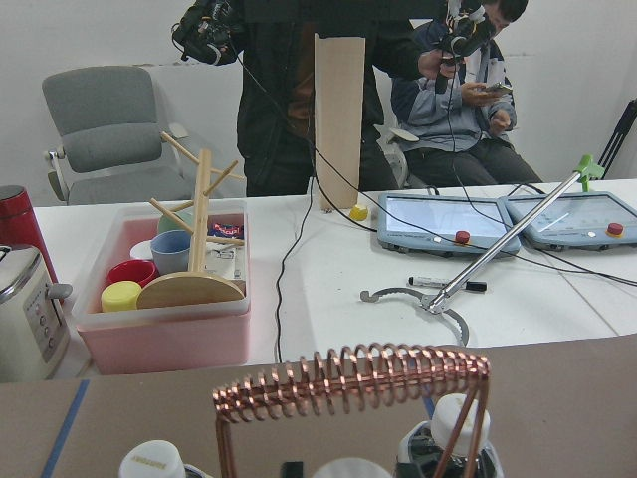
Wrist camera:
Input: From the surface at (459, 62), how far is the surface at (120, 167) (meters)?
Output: Approximately 1.642 m
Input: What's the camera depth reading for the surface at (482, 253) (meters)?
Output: Approximately 0.945 m
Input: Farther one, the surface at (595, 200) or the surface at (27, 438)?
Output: The surface at (595, 200)
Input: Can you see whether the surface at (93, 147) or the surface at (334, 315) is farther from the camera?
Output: The surface at (93, 147)
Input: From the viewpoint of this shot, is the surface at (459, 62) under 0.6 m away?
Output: No
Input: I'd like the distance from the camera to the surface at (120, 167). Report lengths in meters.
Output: Approximately 2.186 m
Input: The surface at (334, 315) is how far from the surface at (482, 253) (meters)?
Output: Approximately 0.347 m
